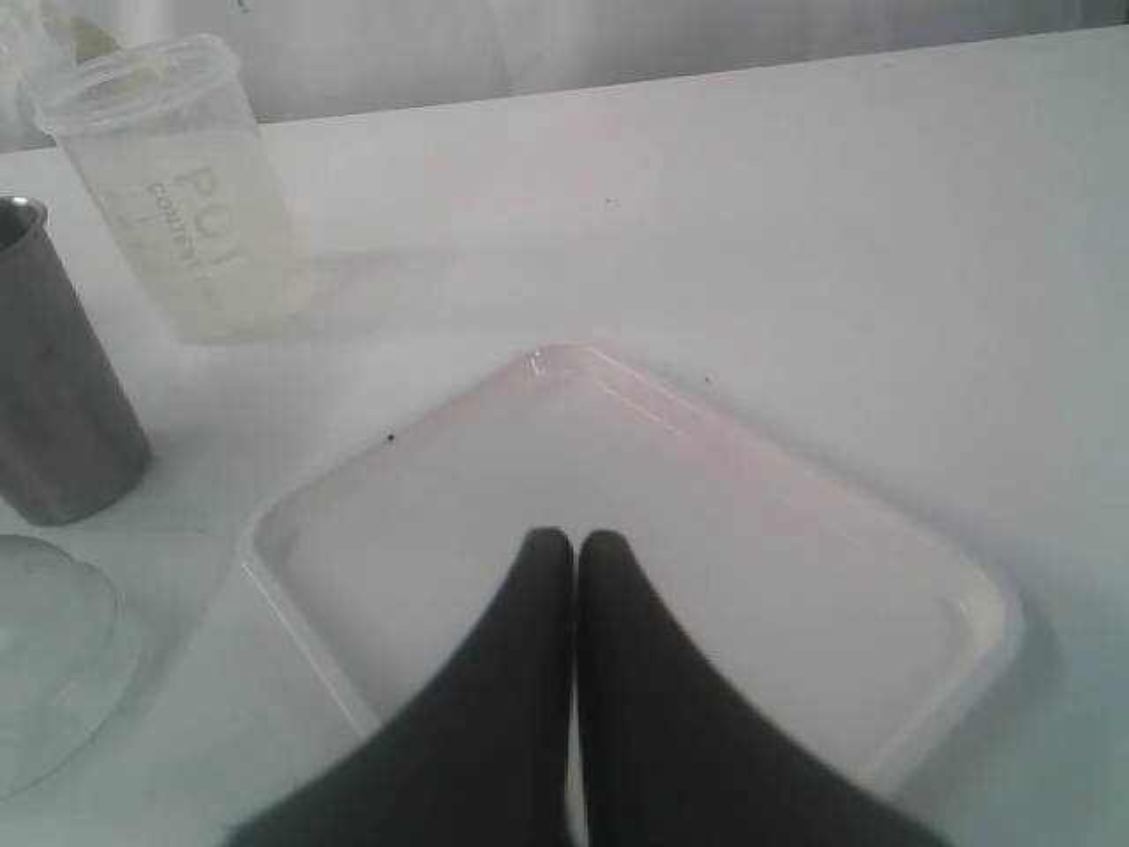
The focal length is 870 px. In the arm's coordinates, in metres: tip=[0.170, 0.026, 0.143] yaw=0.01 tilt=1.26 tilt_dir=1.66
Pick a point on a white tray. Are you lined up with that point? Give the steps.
White tray: pixel (741, 512)
Where the gripper would land, going straight down: below the image
Gap right in the image ≈ 0.037 m
Gap up in the image ≈ 0.155 m
Image right, in the arm's axes = (cos(yaw), sin(yaw)) = (cos(0.01), sin(0.01)) = (1.000, 0.010)
Image up, in the arm's axes = (-sin(yaw), cos(yaw)) = (-0.010, 1.000)
Move = gap right × image right + gap up × image up = 0.037 × (1.000, 0.010) + 0.155 × (-0.010, 1.000) = (0.035, 0.155) m
New position = tip + move = (0.170, 0.026) + (0.035, 0.155) = (0.205, 0.181) m
Length of the move = √(0.035² + 0.155²) = 0.159 m
Lined up (within 0.02 m)? 0.159 ≥ 0.02, so no
